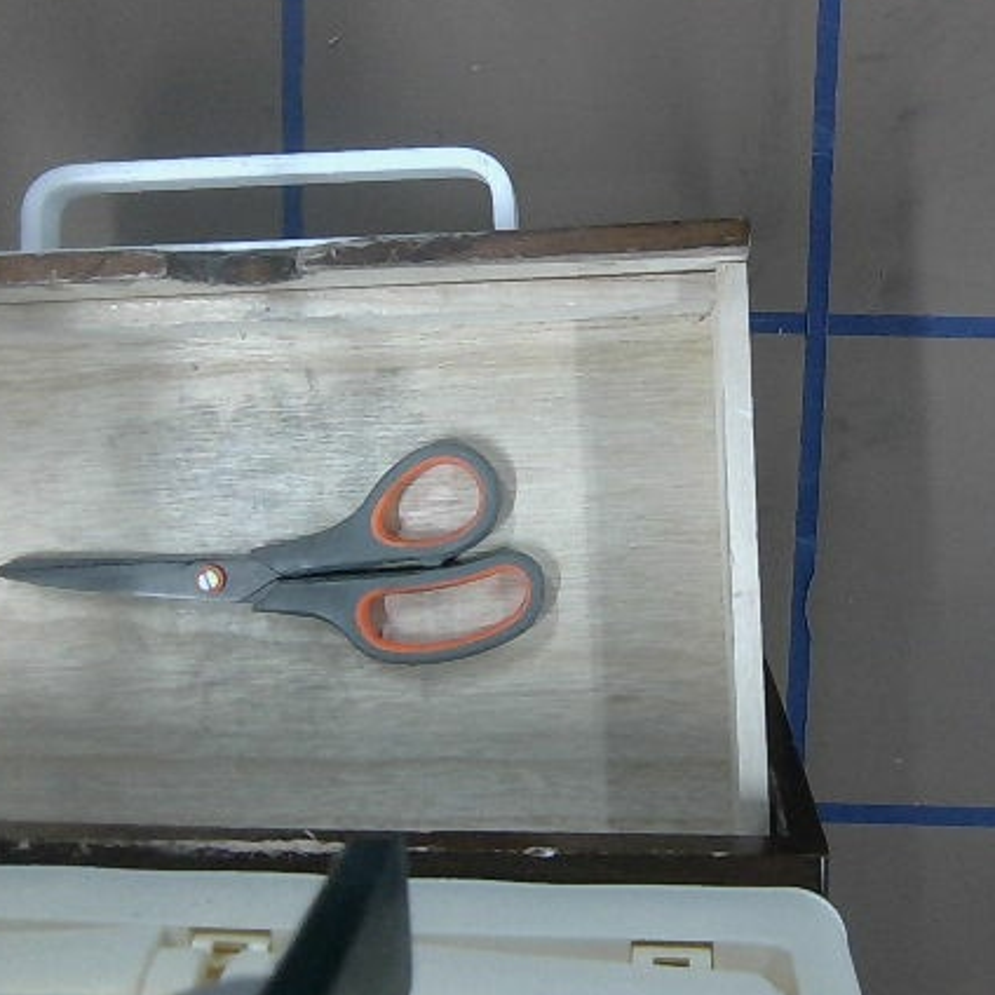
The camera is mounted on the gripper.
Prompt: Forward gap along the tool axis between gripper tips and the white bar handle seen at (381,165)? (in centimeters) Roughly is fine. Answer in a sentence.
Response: In the pointing direction, the distance still to close between the jaws and the white bar handle seen at (381,165) is 26 centimeters.

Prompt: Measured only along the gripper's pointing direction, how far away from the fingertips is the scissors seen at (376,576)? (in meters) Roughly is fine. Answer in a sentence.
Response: Only counting the approach direction, the scissors seen at (376,576) is forward of the fingertip plane by 0.24 meters.

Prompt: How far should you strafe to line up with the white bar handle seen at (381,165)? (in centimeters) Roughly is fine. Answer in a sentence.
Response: For the fingers to line up with the white bar handle seen at (381,165), the hand should shift 11 centimeters to the left.

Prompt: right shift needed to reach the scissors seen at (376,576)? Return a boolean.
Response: False

